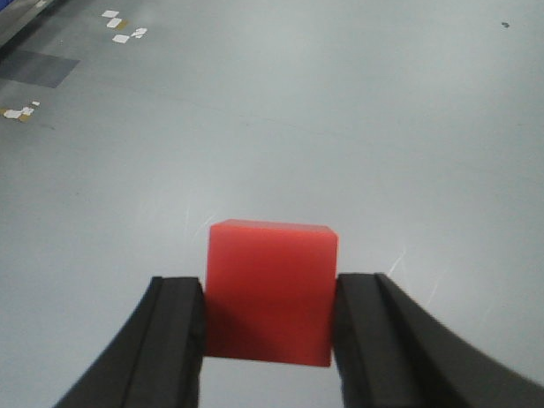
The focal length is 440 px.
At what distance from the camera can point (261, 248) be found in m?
0.106

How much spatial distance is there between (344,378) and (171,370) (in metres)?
0.038

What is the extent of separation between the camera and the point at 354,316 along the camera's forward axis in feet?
0.320

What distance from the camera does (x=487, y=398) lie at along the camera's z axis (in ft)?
0.210

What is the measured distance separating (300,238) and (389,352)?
32 millimetres

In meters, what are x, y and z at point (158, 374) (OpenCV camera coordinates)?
(-0.020, 0.030, 0.079)

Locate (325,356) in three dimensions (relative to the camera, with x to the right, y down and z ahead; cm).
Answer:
(1.3, 3.7, 10.9)

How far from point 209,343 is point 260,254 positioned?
2.6cm

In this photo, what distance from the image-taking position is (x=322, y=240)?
106mm

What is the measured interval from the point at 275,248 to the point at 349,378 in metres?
0.033

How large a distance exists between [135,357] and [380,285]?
0.189ft

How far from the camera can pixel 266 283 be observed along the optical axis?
107mm

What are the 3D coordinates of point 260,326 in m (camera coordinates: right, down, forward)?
(-0.003, 0.030, 0.108)

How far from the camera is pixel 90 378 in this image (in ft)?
0.253

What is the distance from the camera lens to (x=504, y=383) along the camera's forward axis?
6.9 centimetres

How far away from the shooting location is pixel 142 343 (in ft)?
0.286

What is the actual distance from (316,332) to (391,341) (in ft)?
0.073

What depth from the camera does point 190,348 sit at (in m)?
0.089
